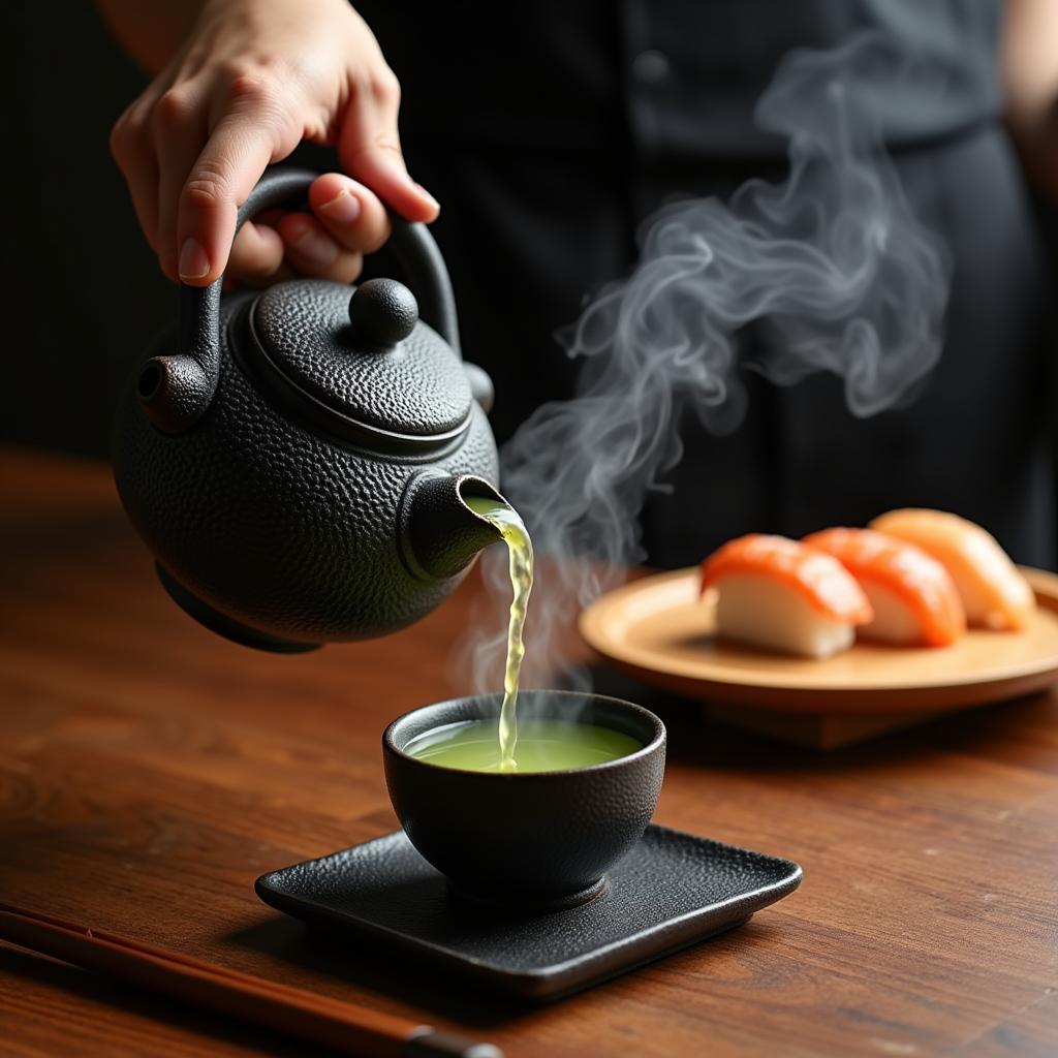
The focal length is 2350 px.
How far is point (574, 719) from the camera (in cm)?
69.8
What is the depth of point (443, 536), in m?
0.678
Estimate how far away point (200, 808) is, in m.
0.775
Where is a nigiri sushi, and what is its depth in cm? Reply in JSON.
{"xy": [784, 597], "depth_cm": 87.9}
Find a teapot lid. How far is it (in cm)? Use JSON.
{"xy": [360, 362], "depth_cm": 68.1}
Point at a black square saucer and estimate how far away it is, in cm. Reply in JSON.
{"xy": [552, 940], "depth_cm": 63.9}
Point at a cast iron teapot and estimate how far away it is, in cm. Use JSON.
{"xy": [309, 448], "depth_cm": 66.7}
